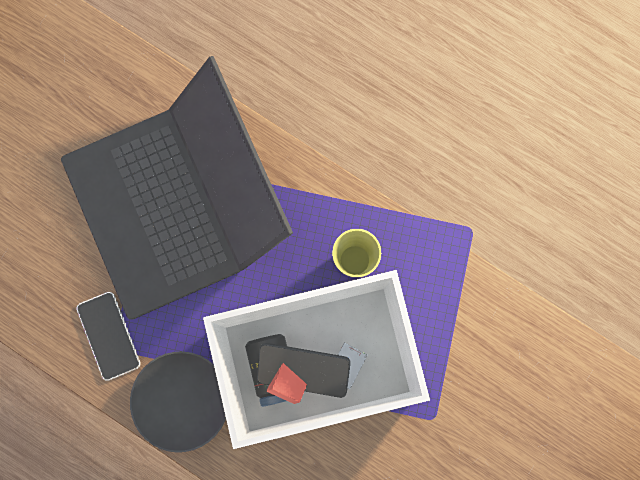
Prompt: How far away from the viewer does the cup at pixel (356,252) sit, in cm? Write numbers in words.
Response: one hundred sixty-six centimetres

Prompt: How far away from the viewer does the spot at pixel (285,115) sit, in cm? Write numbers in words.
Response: two hundred forty centimetres

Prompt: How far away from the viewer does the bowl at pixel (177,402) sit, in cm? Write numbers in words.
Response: one hundred sixty-two centimetres

